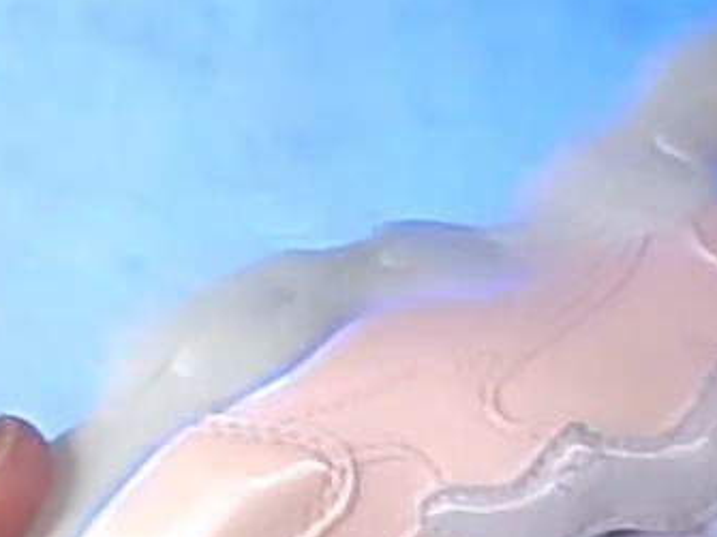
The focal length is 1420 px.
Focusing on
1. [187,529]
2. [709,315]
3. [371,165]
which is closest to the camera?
[187,529]

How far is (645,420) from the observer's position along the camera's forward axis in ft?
0.717

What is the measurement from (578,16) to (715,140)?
13.2cm

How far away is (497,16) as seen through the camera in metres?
0.388

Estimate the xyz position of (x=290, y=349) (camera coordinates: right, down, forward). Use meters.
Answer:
(-0.010, 0.013, 0.219)

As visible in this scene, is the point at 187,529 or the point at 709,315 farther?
the point at 709,315

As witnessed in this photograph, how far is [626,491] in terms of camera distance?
8.55 inches

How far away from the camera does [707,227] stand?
9.60 inches

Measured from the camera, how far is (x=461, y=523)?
0.703 ft

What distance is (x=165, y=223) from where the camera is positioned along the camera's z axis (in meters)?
0.398

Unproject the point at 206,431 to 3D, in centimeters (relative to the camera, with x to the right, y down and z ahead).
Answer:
(-2.3, 2.4, 21.2)

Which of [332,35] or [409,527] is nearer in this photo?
[409,527]

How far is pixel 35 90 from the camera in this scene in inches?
15.98

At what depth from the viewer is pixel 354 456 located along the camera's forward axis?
0.700ft

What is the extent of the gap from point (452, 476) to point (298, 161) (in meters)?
0.190

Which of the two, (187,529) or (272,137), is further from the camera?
(272,137)

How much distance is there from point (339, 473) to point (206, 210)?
0.635 ft

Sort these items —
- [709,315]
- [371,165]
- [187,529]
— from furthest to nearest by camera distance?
[371,165] → [709,315] → [187,529]

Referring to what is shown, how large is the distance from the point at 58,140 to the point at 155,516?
217 mm

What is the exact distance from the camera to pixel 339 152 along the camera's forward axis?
0.391 meters

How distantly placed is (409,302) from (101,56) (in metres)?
0.203

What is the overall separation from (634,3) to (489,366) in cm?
19.3

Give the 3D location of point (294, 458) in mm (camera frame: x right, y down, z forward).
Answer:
(-10, 29, 211)
